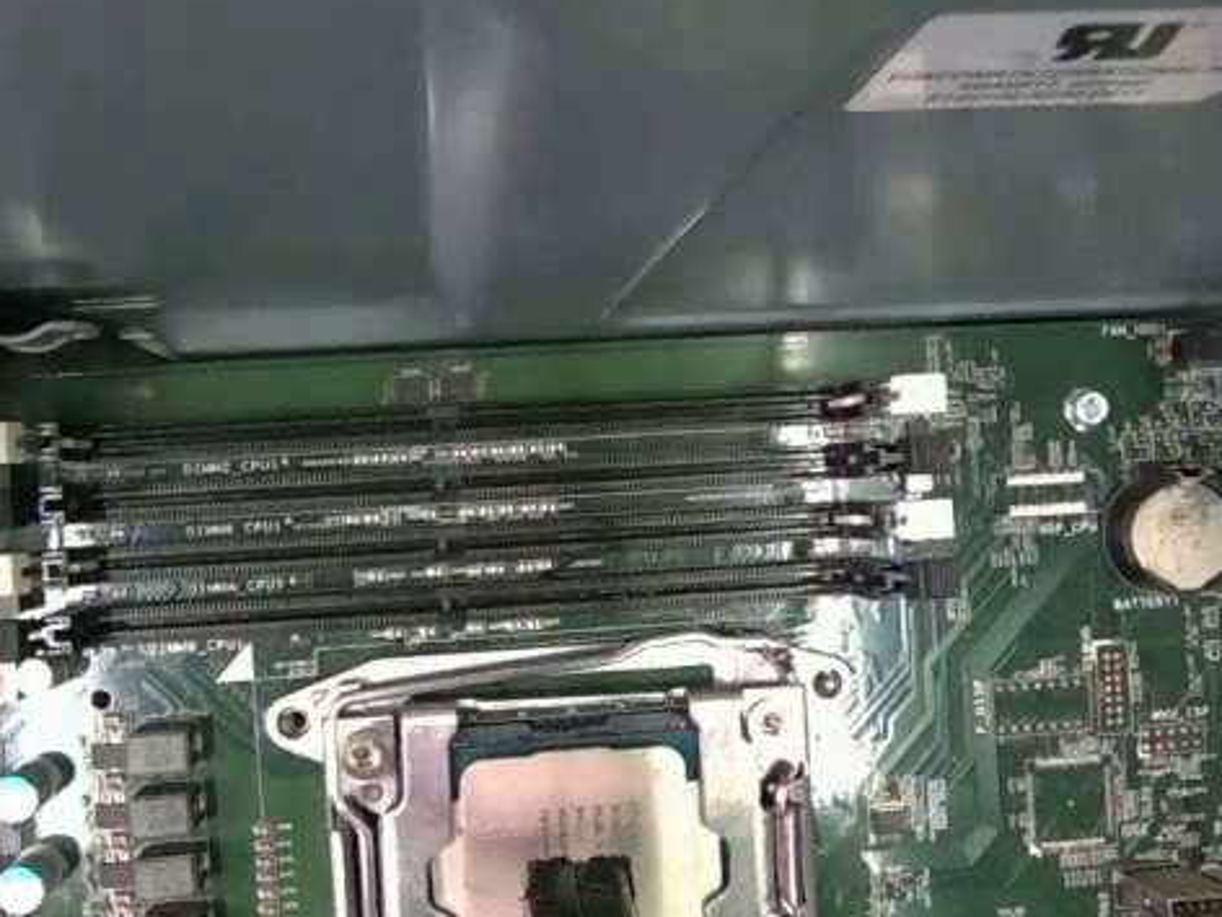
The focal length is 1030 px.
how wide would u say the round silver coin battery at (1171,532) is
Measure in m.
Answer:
0.019 m
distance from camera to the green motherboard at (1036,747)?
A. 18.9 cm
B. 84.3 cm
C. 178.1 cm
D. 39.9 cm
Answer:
A
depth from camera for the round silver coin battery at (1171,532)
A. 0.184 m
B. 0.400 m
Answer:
A
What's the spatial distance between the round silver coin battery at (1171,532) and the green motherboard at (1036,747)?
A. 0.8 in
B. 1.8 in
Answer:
B
